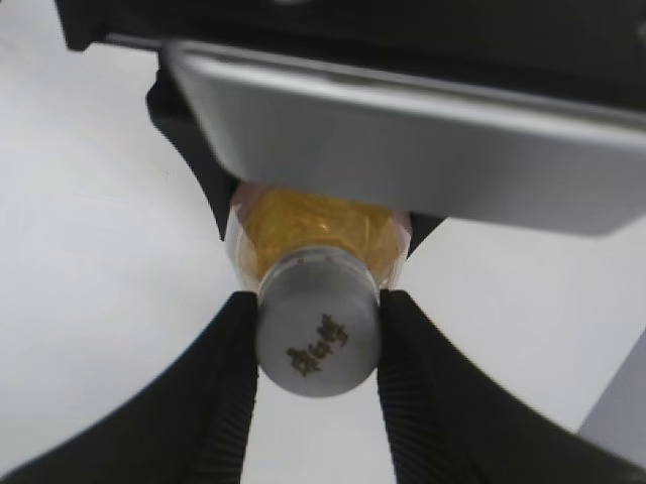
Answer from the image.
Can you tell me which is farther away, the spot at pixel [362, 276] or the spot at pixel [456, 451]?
The spot at pixel [362, 276]
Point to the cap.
[318, 330]
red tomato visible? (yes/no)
No
